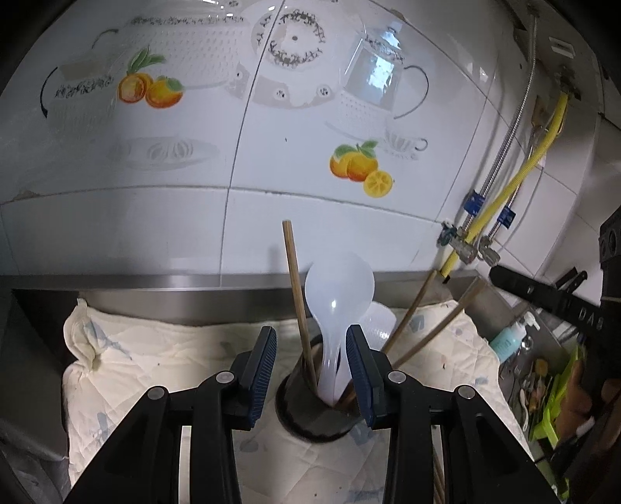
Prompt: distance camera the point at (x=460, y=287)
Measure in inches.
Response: I'd say 21.5 in.

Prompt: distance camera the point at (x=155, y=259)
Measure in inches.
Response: I'd say 9.1 in.

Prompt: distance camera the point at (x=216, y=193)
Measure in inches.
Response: I'd say 8.5 in.

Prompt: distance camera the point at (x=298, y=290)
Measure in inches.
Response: I'd say 8.4 in.

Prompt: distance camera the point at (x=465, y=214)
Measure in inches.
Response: I'd say 15.4 in.

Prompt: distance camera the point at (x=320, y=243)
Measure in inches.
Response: I'd say 12.2 in.

